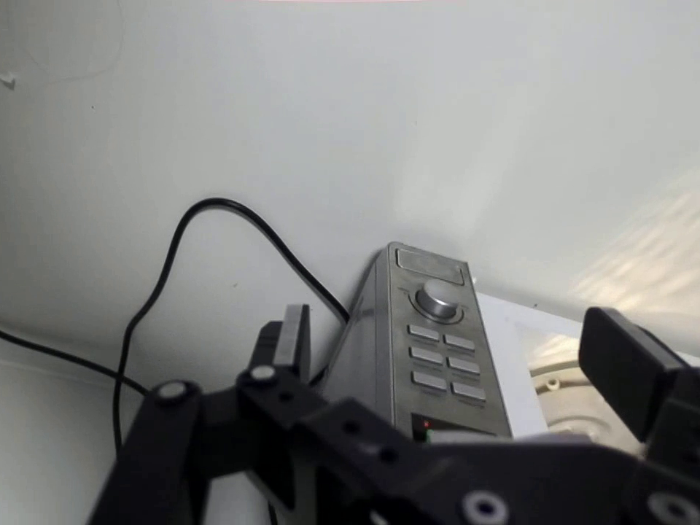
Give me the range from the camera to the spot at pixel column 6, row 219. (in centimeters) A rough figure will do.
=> 46
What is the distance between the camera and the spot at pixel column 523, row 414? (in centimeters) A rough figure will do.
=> 36
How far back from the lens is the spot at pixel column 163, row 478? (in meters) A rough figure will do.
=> 0.08
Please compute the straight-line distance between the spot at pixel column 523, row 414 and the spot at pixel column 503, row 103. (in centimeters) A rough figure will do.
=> 23
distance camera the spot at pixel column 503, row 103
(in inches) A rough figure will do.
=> 15
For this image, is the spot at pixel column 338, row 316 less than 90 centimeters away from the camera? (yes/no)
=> yes
